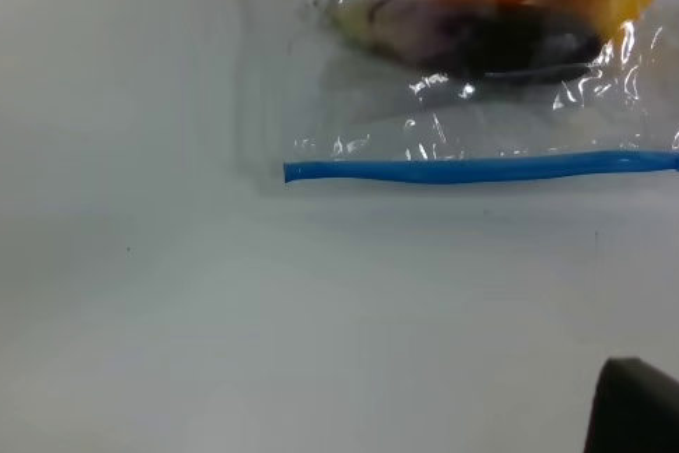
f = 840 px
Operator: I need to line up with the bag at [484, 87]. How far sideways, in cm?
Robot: Right: 12.5 cm
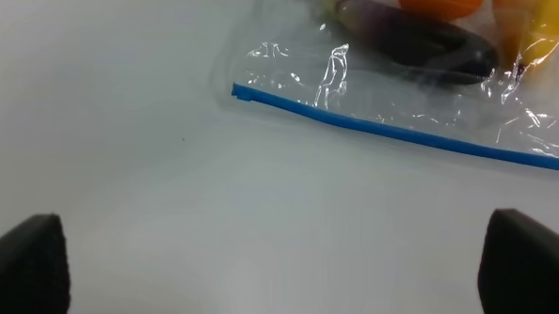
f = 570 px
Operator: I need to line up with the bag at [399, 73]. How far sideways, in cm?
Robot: Right: 10.8 cm
